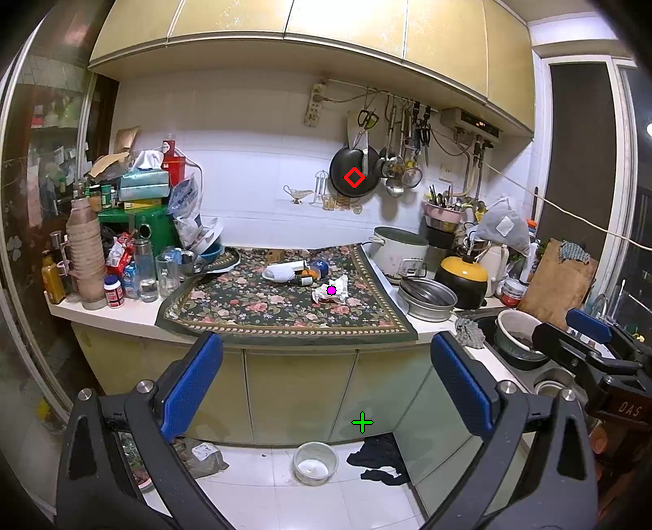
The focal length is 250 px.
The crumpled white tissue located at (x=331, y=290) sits 30.9 inches from the camera.
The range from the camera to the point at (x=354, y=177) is 38.2 inches.
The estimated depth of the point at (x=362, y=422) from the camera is 35.3 inches.
